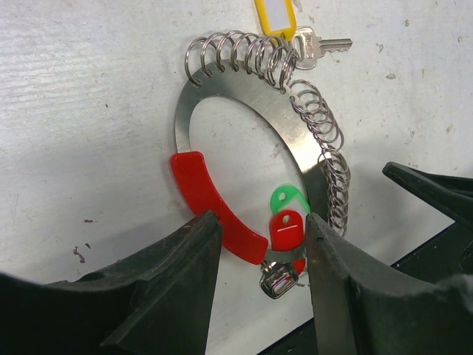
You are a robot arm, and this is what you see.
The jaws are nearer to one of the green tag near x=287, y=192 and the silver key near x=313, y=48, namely the green tag.
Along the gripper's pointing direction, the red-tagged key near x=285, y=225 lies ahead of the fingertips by three centimetres.
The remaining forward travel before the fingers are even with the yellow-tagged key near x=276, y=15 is eleven centimetres.
